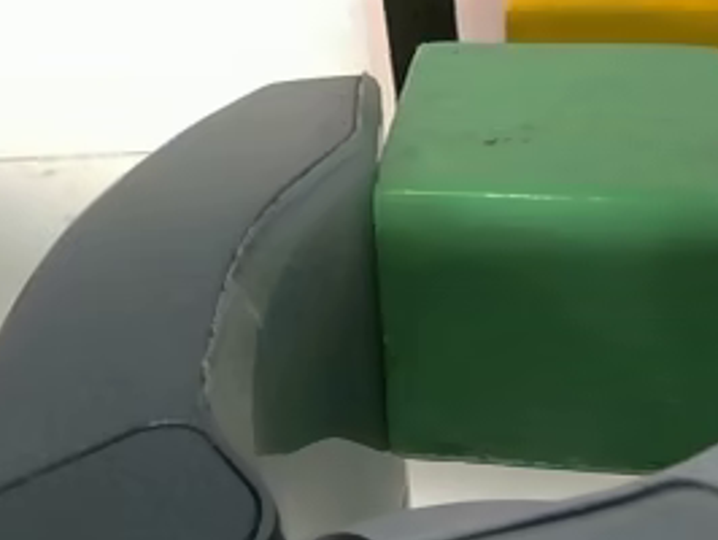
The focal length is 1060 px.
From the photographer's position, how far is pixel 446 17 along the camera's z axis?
10.39 inches

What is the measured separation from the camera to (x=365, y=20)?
0.876 ft

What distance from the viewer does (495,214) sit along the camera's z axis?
104mm

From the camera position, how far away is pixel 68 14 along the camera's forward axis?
0.276 meters

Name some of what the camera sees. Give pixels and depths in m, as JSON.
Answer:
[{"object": "solid green cube", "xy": [568, 255], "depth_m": 0.105}]

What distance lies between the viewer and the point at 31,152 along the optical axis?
0.998 feet

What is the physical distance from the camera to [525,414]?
0.116 metres

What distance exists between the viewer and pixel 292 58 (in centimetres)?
27.6

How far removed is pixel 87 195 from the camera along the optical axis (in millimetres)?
312
